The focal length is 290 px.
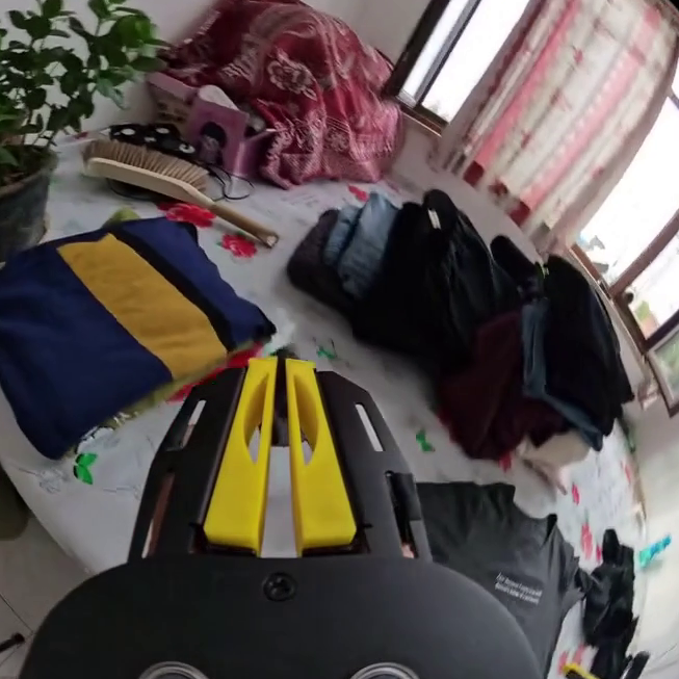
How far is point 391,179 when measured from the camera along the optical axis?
1.49 meters

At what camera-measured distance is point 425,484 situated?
47.1 centimetres

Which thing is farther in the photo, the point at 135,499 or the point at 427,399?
the point at 427,399

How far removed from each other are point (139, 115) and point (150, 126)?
0.303ft

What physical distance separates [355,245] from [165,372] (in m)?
0.40

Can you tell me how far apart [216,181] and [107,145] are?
1.072ft

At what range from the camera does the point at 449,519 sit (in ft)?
1.45

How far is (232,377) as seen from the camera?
3.89 inches

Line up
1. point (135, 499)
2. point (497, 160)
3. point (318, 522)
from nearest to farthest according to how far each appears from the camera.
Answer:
point (318, 522) < point (135, 499) < point (497, 160)

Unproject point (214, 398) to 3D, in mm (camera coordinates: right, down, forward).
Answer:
(-41, 19, 89)

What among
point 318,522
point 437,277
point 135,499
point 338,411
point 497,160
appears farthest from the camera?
point 497,160

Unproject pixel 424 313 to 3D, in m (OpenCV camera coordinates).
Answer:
(0.155, -0.048, 0.525)

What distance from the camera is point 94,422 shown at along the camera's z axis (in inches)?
8.16

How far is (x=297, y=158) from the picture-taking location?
83.3cm

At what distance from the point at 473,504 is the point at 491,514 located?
6.7 centimetres

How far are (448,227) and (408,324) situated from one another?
20.3 cm

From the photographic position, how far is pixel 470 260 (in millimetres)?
542

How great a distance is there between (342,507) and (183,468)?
43mm

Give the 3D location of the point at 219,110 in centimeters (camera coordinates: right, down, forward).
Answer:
(-29.4, -63.9, 62.2)

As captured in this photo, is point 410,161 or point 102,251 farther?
point 410,161

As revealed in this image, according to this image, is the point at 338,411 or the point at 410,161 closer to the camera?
the point at 338,411

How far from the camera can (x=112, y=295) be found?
0.27m

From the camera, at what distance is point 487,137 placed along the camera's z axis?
1.15m
